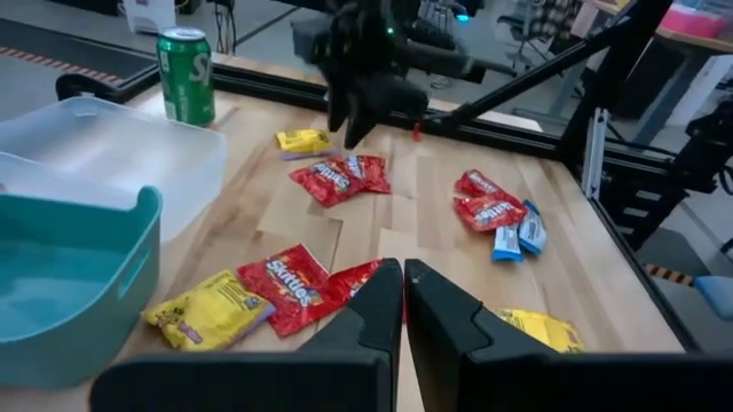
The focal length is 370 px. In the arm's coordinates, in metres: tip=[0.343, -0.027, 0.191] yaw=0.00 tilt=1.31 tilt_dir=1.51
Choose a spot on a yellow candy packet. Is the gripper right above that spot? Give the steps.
Yellow candy packet: pixel (207, 318)
Where the gripper would land: below the picture
Gap right in the picture ≈ -0.101 m
Gap up in the picture ≈ 0.102 m
Picture right, in the arm's axes = (cos(yaw), sin(yaw)) = (cos(0.00), sin(0.00)) = (1.000, 0.000)
Picture up, in the arm's axes = (-sin(yaw), cos(yaw)) = (0.000, 1.000)
Move = gap right × picture right + gap up × picture up = -0.101 × (1.000, 0.000) + 0.102 × (0.000, 1.000) = (-0.101, 0.102) m
Target = tip + move = (0.343, -0.027) + (-0.101, 0.102) = (0.242, 0.075) m
Length of the move = √((-0.101)² + 0.102²) = 0.144 m
Lined up (within 0.02 m)? 0.144 ≥ 0.02, so no
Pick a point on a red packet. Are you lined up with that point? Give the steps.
Red packet: pixel (329, 182)
Where the gripper would land: below the picture
Gap right in the picture ≈ -0.028 m
Gap up in the picture ≈ 0.323 m
Picture right, in the arm's axes = (cos(yaw), sin(yaw)) = (cos(0.00), sin(0.00)) = (1.000, 0.000)
Picture up, in the arm's axes = (-sin(yaw), cos(yaw)) = (0.000, 1.000)
Move = gap right × picture right + gap up × picture up = -0.028 × (1.000, 0.000) + 0.323 × (0.000, 1.000) = (-0.028, 0.323) m
Target = tip + move = (0.343, -0.027) + (-0.028, 0.323) = (0.315, 0.296) m
Length of the move = √((-0.028)² + 0.323²) = 0.324 m
Lined up (within 0.02 m)? 0.324 ≥ 0.02, so no
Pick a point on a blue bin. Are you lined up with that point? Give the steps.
Blue bin: pixel (80, 251)
Where the gripper would land: below the picture
Gap right in the picture ≈ -0.231 m
Gap up in the picture ≈ 0.162 m
Picture right, in the arm's axes = (cos(yaw), sin(yaw)) = (cos(0.00), sin(0.00)) = (1.000, 0.000)
Picture up, in the arm's axes = (-sin(yaw), cos(yaw)) = (0.000, 1.000)
Move = gap right × picture right + gap up × picture up = -0.231 × (1.000, 0.000) + 0.162 × (0.000, 1.000) = (-0.231, 0.162) m
Target = tip + move = (0.343, -0.027) + (-0.231, 0.162) = (0.112, 0.135) m
Length of the move = √((-0.231)² + 0.162²) = 0.282 m
Lined up (within 0.02 m)? 0.282 ≥ 0.02, so no
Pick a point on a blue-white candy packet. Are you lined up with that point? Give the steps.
Blue-white candy packet: pixel (533, 235)
Where the gripper would land: below the picture
Gap right in the picture ≈ 0.224 m
Gap up in the picture ≈ 0.271 m
Picture right, in the arm's axes = (cos(yaw), sin(yaw)) = (cos(0.00), sin(0.00)) = (1.000, 0.000)
Picture up, in the arm's axes = (-sin(yaw), cos(yaw)) = (0.000, 1.000)
Move = gap right × picture right + gap up × picture up = 0.224 × (1.000, 0.000) + 0.271 × (0.000, 1.000) = (0.224, 0.271) m
Target = tip + move = (0.343, -0.027) + (0.224, 0.271) = (0.567, 0.244) m
Length of the move = √(0.224² + 0.271²) = 0.352 m
Lined up (within 0.02 m)? 0.352 ≥ 0.02, so no
